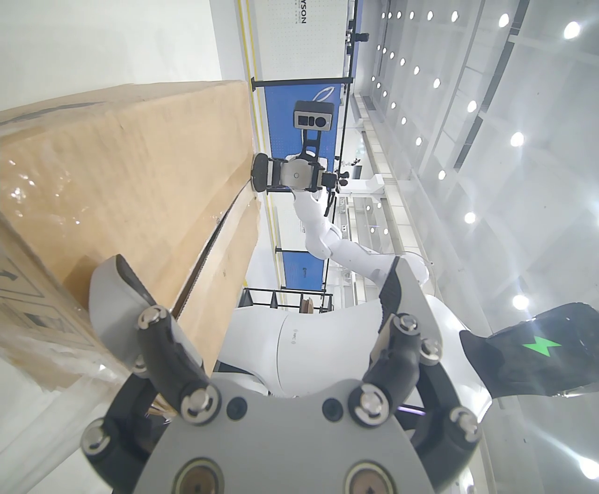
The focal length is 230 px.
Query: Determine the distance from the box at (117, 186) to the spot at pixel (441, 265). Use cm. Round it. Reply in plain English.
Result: It's about 573 centimeters.
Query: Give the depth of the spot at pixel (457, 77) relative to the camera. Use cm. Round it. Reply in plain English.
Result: The depth is 416 centimeters.
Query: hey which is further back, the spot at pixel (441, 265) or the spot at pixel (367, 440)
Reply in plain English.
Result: Farther: the spot at pixel (441, 265)
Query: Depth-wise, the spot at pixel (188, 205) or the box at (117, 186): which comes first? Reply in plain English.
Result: I'd say the box at (117, 186).
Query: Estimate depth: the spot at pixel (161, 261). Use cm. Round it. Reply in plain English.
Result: Its depth is about 14 centimeters.
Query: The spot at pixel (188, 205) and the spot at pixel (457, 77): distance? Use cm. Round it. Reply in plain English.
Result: Looks like 632 centimeters.
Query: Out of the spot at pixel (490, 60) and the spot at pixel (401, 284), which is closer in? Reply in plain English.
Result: the spot at pixel (401, 284)
